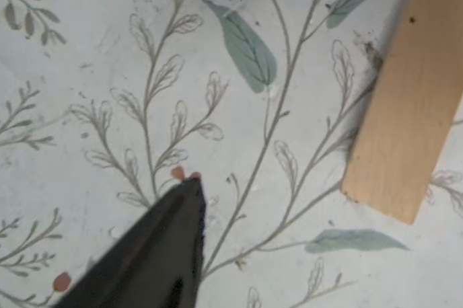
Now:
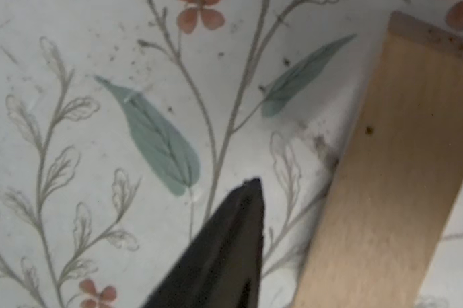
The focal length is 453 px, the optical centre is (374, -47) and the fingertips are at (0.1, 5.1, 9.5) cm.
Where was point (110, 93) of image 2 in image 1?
[212, 11]
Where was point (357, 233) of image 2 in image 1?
[400, 100]
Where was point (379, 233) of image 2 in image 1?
[417, 99]
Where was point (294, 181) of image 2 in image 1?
[348, 78]
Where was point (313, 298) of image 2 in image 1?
[366, 154]
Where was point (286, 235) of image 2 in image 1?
[340, 123]
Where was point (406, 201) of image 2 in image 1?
[437, 74]
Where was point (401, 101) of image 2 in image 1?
out of view
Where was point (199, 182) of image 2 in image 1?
[275, 81]
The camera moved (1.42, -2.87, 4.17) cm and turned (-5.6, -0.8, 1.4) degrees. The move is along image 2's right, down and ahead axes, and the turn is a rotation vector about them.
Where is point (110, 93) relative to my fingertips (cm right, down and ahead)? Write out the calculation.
Match in image 1: (212, 11)
Lens distortion: small
Corrected for the turn = (212, 11) rotated by (5.6, 0.8, -1.4) degrees = (221, -30)
Shift in y = -30 - 93 = -123 px
Pixels from centre = -30 - (-47) = 17 px
Depth = (focal length · move down - pixels from centre · move ahead) / shift = (453 · (-2.87) - 17 · 4.17) / (-123) = (-1300.11 - 70.89) / (-123) = -1371 / (-123) = 11.1 cm
Right of the camera ≈ -6.4 cm
Down from the camera ≈ 3.2 cm
From the fingertips = (right, down, depth) - fingertips = (-6.4, 3.2, 11.1) - (0.1, 5.1, 9.5) = (-6.5, -1.9, 1.6) cm
Is that point where the fingertips would close? no
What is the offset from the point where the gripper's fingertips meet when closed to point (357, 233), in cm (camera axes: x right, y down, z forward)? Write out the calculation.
Match in image 1: (400, 100)
Lens distortion: small
Corrected for the turn = (400, 100) rotated by (5.6, 0.8, -1.4) degrees = (409, 52)
Shift in y = 52 - 233 = -181 px
Pixels from centre = 52 - (-47) = 99 px
Depth = (focal length · move down - pixels from centre · move ahead) / shift = (453 · (-2.87) - 99 · 4.17) / (-181) = (-1300.11 - 412.83) / (-181) = -1712.94 / (-181) = 9.5 cm
Right of the camera ≈ -0.4 cm
Down from the camera ≈ 5.5 cm
From the fingertips = (right, down, depth) - fingertips = (-0.4, 5.5, 9.5) - (0.1, 5.1, 9.5) = (-0.5, 0.4, 0.0) cm
Is that point where the fingertips would close? yes
